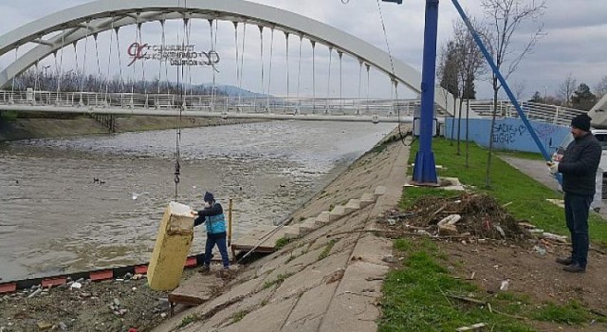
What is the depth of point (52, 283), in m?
8.969
